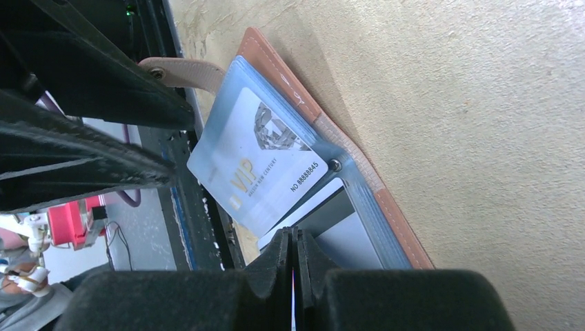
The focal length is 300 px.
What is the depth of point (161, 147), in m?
0.326
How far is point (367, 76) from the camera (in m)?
0.128
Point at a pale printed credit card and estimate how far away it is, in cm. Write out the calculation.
Pixel: (263, 168)
Edges: (210, 122), (294, 204)
Apparent span = sqrt((294 - 210)**2 + (204 - 122)**2) = 117 px
Physical span ~ 6.5 cm
Distance = focal length * physical span / apparent span = 300 * 6.5 / 117 = 16.7 cm
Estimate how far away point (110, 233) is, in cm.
63.4
